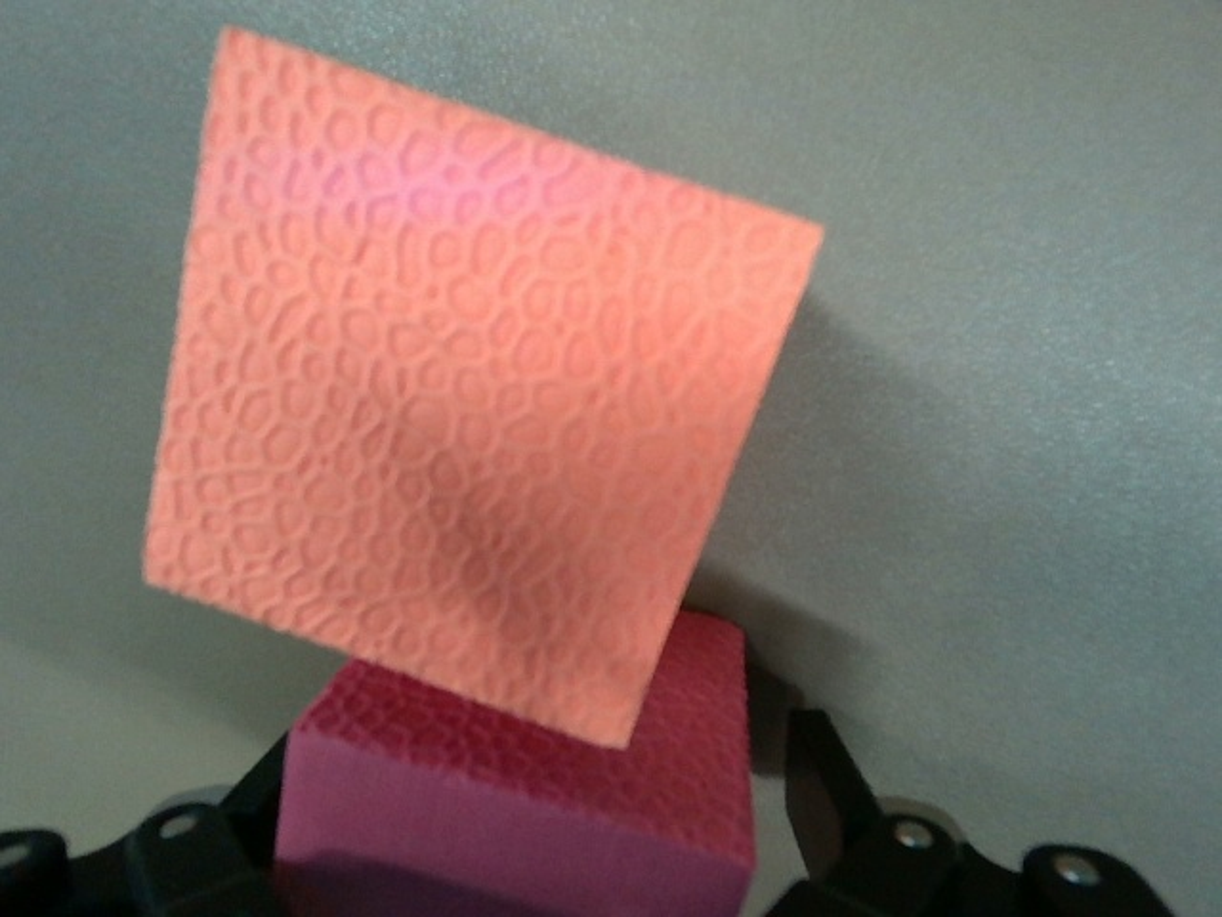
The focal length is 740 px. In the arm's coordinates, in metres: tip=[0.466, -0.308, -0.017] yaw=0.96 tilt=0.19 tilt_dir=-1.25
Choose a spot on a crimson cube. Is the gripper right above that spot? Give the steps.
Crimson cube: pixel (518, 812)
Spot straight below the gripper: (570, 746)
Offset right in the image ~ 0.007 m (measured parallel to the ground, though from here the point appears left of the landing spot)
Offset up in the image ~ 0.038 m (measured parallel to the ground, though from here the point appears below the landing spot)
Image right, in the arm's axes = (cos(yaw), sin(yaw)) = (cos(0.96), sin(0.96)) = (0.574, 0.819)
Image up, in the arm's axes = (-sin(yaw), cos(yaw)) = (-0.819, 0.574)
Move = offset right * image right + offset up * image up = 0.007 * (0.574, 0.819) + 0.038 * (-0.819, 0.574) = (-0.027, 0.028) m
Target = tip + move = (0.466, -0.308) + (-0.027, 0.028) = (0.439, -0.280) m
Length of the move = sqrt((-0.027)**2 + 0.028**2) = 0.039 m
Lined up (within 0.02 m)? 0.039 >= 0.02, so no
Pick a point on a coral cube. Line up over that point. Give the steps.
Coral cube: pixel (459, 402)
Spot straight below the gripper: (570, 746)
Offset right in the image ~ 0.004 m
Offset up in the image ~ 0.088 m
Image right, in the arm's axes = (cos(yaw), sin(yaw)) = (cos(0.96), sin(0.96)) = (0.574, 0.819)
Image up, in the arm's axes = (-sin(yaw), cos(yaw)) = (-0.819, 0.574)
Move = offset right * image right + offset up * image up = 0.004 * (0.574, 0.819) + 0.088 * (-0.819, 0.574) = (-0.070, 0.054) m
Target = tip + move = (0.466, -0.308) + (-0.070, 0.054) = (0.396, -0.254) m
Length of the move = sqrt((-0.070)**2 + 0.054**2) = 0.088 m
Lined up already (within 0.02 m)? 0.088 >= 0.02, so no
